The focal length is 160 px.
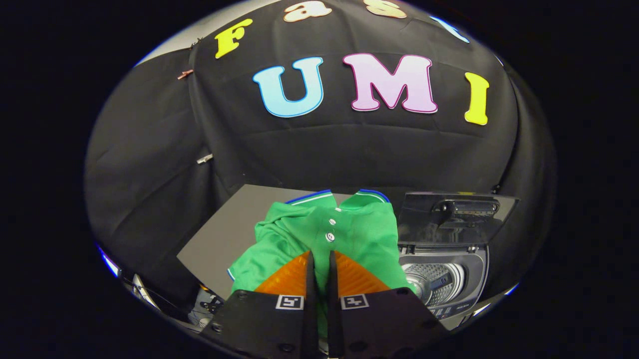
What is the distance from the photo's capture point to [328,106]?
0.64 meters

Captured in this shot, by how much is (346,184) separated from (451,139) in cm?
63.3

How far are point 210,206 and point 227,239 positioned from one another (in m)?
0.98

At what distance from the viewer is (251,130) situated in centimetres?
81.8

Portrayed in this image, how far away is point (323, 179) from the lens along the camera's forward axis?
2.997 ft

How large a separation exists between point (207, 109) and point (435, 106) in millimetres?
1298

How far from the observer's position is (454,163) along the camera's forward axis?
24.00 inches

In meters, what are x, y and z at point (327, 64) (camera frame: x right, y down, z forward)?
(0.015, -0.574, 0.496)

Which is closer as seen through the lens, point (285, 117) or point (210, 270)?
point (210, 270)

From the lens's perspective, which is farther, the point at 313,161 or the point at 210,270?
the point at 313,161

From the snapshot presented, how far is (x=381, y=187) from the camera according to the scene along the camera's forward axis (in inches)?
33.20

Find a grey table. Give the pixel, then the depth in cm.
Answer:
[224,234], 28.5 cm

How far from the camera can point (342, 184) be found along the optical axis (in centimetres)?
90.2

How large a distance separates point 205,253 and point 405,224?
48.4 centimetres

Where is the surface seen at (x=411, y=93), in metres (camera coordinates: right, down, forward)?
(0.361, -0.421, 0.488)

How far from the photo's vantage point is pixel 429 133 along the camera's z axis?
57.6 centimetres

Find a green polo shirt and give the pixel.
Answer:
(344, 229)

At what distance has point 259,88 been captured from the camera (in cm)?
62.8

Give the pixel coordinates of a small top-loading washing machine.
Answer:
(444,279)
